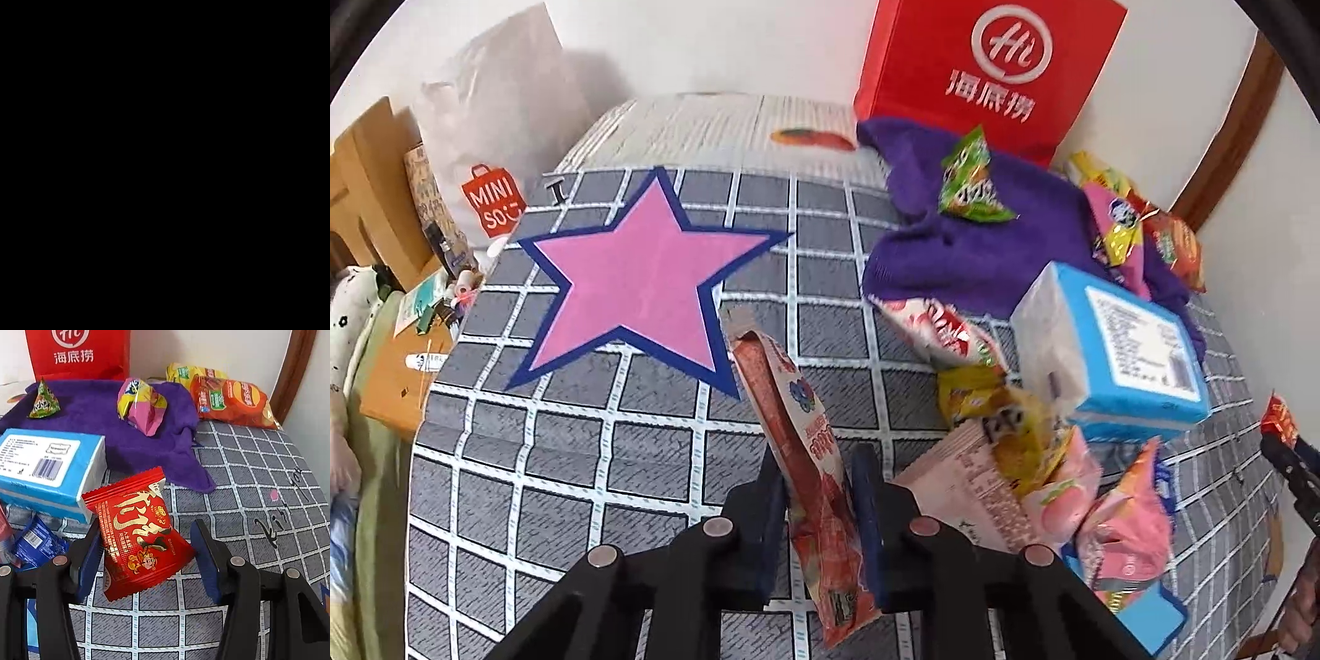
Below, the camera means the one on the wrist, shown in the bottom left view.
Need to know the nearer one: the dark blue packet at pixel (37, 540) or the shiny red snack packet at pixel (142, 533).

The shiny red snack packet is closer.

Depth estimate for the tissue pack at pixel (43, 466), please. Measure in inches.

7.2 in.

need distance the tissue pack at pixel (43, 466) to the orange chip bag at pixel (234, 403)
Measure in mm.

approx 344 mm

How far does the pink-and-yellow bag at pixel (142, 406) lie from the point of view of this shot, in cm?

Looks like 29.5 cm.

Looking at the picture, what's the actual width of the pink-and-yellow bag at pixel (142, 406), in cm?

Best guess: 8.9 cm.

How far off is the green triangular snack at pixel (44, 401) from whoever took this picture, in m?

About 0.313 m.

